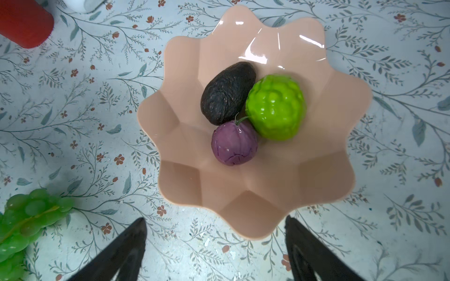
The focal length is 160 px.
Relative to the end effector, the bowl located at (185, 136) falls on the left.
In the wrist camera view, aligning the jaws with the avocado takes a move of 0.6 inches to the right and 1.8 inches up.
